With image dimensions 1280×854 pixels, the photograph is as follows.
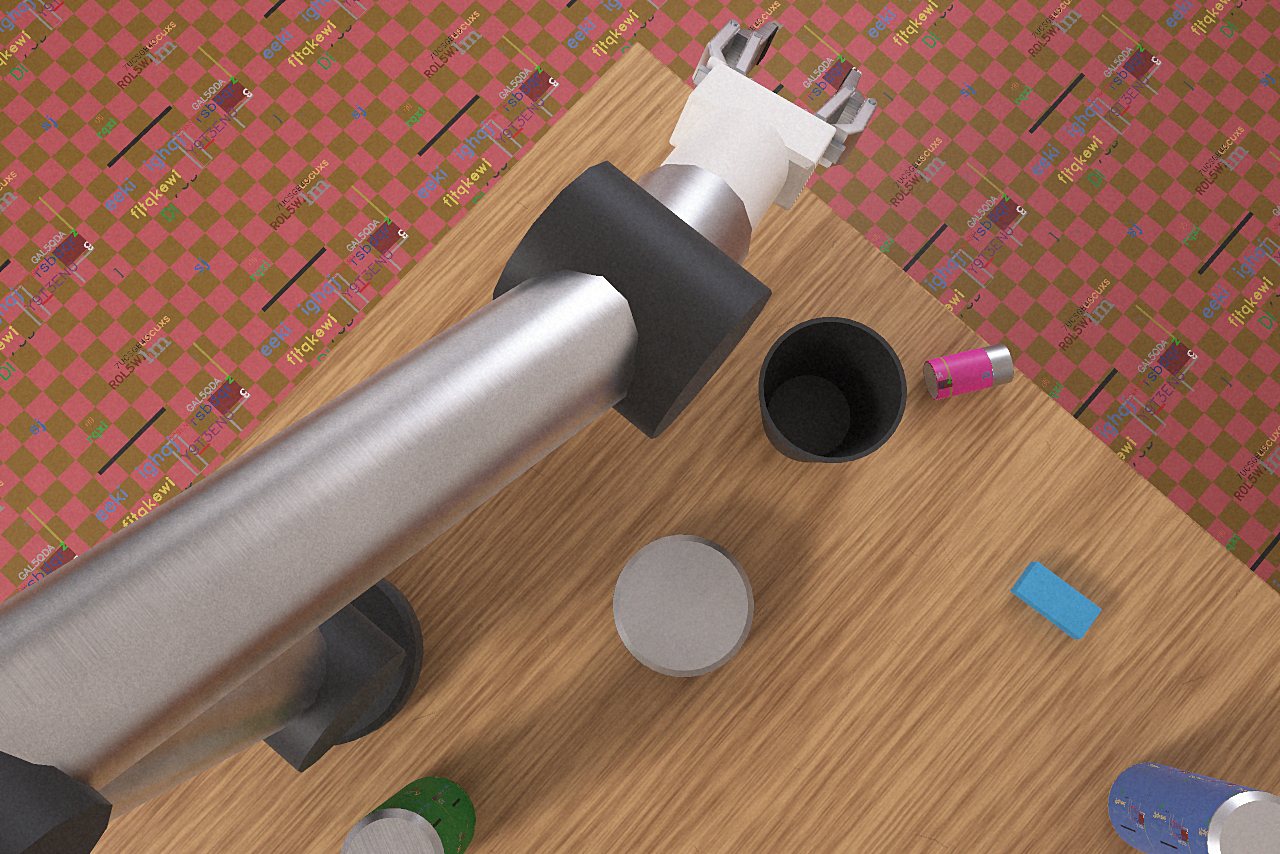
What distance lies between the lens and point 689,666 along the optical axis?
2.315 ft

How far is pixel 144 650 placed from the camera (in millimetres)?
346

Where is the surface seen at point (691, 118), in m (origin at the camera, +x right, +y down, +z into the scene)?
(0.027, -0.159, 0.613)

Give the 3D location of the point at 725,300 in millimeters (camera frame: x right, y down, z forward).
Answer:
(34, -51, 475)

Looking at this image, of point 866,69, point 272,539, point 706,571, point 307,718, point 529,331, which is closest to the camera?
point 272,539

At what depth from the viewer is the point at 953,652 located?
744 millimetres

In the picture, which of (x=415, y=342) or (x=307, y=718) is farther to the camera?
(x=415, y=342)

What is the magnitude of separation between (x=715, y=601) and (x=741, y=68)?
0.31m

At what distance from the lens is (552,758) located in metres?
0.73

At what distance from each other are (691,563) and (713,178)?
263mm

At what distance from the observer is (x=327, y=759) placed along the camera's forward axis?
728 millimetres

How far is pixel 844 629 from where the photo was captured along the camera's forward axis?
0.74 m

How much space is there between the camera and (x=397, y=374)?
0.42m

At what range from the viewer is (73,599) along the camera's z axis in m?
0.35

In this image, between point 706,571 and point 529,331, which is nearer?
point 529,331

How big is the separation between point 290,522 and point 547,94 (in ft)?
3.78

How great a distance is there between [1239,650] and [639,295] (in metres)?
0.50
